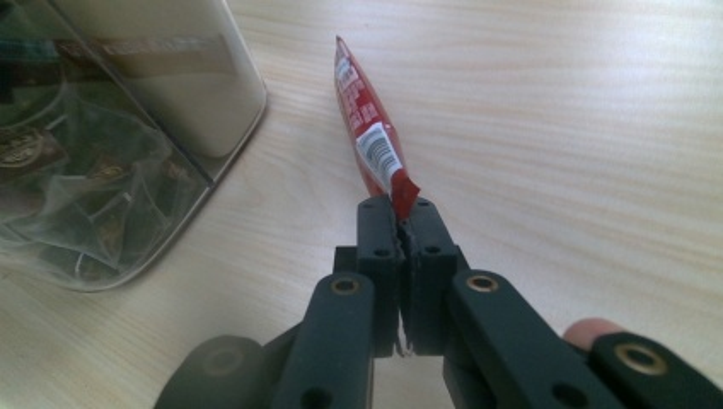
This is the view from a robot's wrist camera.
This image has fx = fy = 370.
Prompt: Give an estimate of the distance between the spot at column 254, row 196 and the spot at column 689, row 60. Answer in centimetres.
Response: Around 22.6 centimetres, point to point.

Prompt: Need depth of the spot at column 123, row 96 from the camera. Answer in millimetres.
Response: Estimated at 138 millimetres.

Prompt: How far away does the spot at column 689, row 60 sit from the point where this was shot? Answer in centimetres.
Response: Approximately 18.2 centimetres.

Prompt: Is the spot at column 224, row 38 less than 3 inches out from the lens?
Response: no

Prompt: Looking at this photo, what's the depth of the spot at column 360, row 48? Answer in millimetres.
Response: Looks like 233 millimetres.

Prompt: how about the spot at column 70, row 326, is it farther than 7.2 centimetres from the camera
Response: yes

